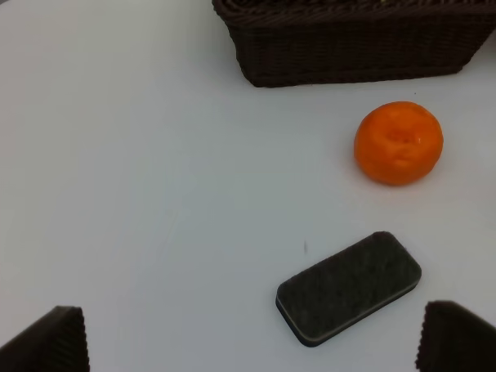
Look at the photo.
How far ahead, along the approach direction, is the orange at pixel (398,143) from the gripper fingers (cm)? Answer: 30.2 centimetres
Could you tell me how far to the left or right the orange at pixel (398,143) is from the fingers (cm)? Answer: right 13.3 centimetres
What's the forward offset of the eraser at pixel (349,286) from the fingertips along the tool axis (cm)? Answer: 22.0 centimetres
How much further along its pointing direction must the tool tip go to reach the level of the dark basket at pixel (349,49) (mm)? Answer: 396 millimetres
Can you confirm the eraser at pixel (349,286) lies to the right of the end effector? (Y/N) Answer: Y
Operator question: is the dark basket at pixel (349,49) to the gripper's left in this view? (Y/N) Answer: N
